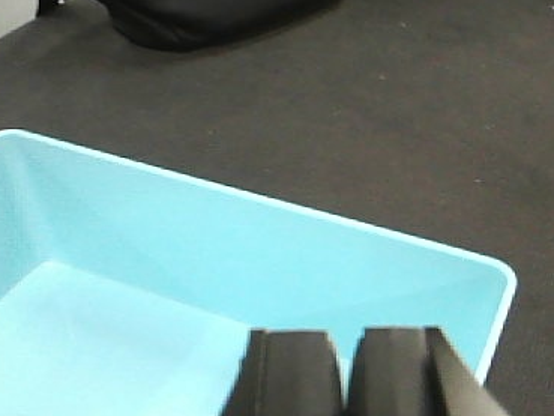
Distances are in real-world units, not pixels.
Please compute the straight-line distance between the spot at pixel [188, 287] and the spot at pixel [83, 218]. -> 3.2 inches
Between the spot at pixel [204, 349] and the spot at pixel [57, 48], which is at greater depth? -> the spot at pixel [57, 48]
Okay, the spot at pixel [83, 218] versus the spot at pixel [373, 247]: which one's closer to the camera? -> the spot at pixel [373, 247]
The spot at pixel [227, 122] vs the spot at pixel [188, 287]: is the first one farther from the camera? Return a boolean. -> true
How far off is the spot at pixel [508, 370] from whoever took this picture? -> 17.6 inches
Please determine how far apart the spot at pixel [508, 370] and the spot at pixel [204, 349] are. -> 7.2 inches
